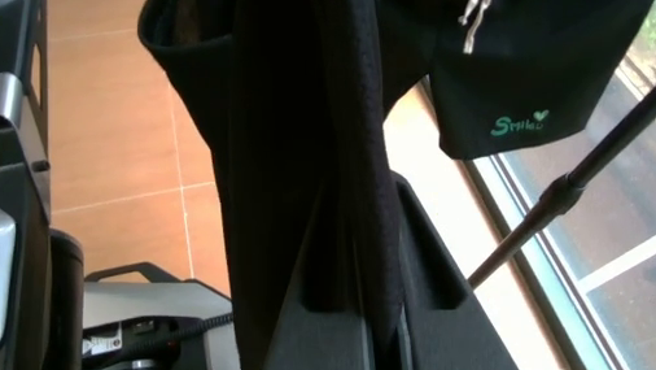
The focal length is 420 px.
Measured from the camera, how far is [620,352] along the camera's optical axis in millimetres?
1127

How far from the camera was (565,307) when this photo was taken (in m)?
1.175

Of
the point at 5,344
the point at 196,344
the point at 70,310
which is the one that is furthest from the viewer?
the point at 196,344

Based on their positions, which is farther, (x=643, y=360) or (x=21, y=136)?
(x=643, y=360)

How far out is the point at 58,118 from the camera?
4.620ft

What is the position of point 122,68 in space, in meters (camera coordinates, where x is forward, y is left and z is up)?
(1.547, 0.751, 0.427)

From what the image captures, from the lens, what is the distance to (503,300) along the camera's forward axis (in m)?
1.217

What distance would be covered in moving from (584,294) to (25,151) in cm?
137.4

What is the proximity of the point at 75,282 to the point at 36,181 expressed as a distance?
11.9 cm

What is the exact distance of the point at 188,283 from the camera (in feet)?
3.031

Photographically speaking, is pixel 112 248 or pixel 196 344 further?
pixel 112 248

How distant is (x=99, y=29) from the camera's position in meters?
1.648

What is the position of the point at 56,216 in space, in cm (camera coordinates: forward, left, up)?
(122.7, 79.8, -9.2)

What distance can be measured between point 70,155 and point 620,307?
1711 millimetres

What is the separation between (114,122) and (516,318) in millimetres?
1419

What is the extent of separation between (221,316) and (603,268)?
1.066m

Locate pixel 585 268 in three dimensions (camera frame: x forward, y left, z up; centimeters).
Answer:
(123.1, -77.8, -25.1)

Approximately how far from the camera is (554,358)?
1136 millimetres

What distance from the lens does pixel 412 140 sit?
1501 millimetres

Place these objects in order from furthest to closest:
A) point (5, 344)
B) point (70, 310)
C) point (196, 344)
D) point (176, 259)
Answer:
point (176, 259), point (196, 344), point (70, 310), point (5, 344)

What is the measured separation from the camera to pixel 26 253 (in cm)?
31.9

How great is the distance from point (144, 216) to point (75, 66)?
702 mm

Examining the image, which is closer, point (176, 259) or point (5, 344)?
point (5, 344)
